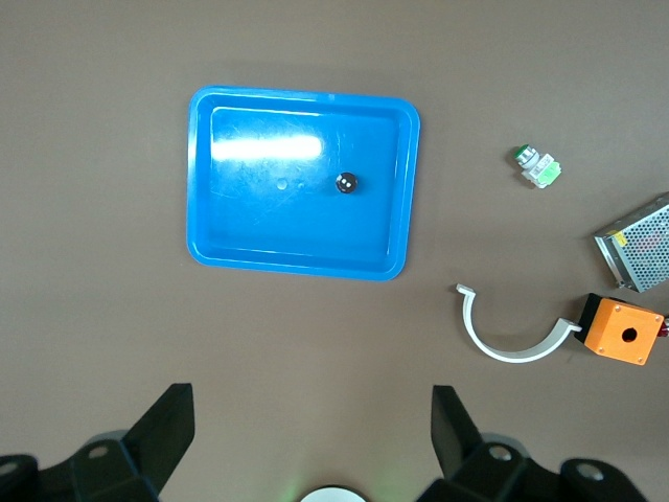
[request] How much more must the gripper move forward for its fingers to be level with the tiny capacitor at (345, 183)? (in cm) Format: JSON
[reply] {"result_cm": 42.5}
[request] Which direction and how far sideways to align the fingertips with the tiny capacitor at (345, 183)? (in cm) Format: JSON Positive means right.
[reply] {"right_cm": 2.0}
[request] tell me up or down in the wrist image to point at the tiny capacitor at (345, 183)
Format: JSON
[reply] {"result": "up"}
